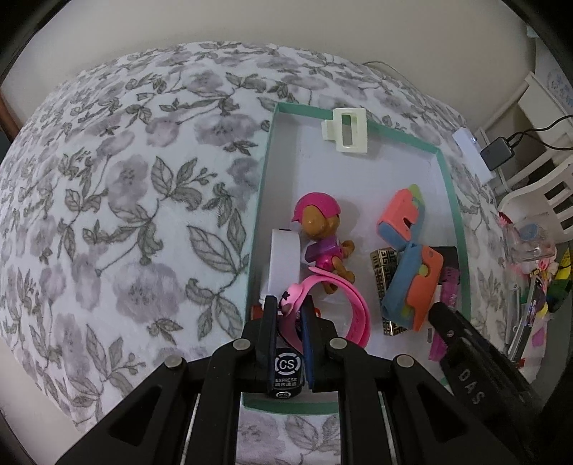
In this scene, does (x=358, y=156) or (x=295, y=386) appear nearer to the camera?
(x=295, y=386)

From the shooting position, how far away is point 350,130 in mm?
210

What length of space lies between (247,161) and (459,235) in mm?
257

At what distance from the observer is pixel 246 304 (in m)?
0.155

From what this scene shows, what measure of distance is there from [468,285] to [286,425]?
9.21 inches

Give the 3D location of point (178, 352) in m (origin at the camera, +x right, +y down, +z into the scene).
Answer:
(-0.092, 0.091, 0.156)

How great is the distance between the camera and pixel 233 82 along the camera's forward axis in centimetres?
25.3

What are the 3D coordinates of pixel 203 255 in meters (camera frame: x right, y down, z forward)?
(-0.072, 0.008, 0.183)

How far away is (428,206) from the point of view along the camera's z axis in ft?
0.751

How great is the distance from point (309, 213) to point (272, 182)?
2.58 inches

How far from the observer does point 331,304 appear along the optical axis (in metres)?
0.182

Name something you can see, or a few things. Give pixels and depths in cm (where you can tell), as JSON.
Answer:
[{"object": "shallow green-rimmed tray", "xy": [452, 200], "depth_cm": 21.3}, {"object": "cream hair clip", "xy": [346, 131], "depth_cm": 21.1}, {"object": "pink wristband", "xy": [353, 306]}, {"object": "black bottle cap marked CS", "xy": [287, 372], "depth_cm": 12.8}]

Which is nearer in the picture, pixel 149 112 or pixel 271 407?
pixel 271 407

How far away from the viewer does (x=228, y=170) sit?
0.689ft

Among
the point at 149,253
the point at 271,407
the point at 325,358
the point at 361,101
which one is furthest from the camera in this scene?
the point at 361,101

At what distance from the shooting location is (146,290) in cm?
16.6

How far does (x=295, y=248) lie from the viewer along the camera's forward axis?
142 mm

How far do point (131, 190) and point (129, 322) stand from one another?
13.6cm
